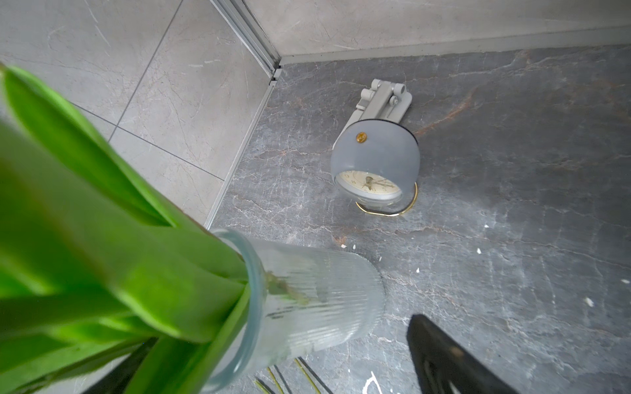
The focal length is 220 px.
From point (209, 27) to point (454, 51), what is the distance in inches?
16.08

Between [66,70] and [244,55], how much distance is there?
0.950 feet

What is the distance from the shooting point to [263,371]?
289mm

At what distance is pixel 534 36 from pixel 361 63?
200 mm

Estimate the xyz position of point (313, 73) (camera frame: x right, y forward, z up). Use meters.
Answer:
(0.017, 0.406, 0.213)

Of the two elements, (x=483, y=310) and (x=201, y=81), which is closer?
(x=483, y=310)

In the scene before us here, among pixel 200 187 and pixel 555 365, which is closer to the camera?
pixel 555 365

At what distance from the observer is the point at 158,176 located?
1.368 ft

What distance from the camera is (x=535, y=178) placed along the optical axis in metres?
0.21

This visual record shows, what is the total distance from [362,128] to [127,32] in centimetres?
38.2

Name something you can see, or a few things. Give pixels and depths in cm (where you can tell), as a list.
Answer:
- grey clock (375, 163): 18.9 cm
- frosted glass vase (324, 299)

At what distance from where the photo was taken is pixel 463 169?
0.24 metres

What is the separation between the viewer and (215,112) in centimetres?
46.3

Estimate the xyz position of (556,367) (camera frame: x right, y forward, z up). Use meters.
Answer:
(0.196, 0.171, -0.123)

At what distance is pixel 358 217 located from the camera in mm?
286

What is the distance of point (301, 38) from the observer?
0.42 meters

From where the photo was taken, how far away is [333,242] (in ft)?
0.96

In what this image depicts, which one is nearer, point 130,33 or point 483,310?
point 483,310
